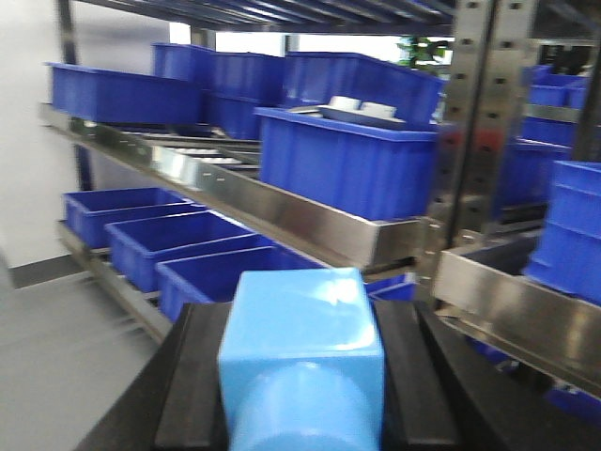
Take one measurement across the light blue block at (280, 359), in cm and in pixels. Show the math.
Real size ≈ 3.1 cm
Endpoints: (219, 359), (384, 359)
Apparent size = 384 − 219 = 165 px
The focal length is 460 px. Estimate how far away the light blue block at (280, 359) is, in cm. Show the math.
Distance from the camera = focal length × real size / apparent size = 460 × 3.1 / 165 = 8.6 cm
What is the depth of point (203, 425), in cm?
7.7
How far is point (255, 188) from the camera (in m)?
0.974
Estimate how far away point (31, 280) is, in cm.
226.6
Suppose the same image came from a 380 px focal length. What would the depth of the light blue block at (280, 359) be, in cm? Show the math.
Distance from the camera = focal length × real size / apparent size = 380 × 3.1 / 165 = 7.1 cm
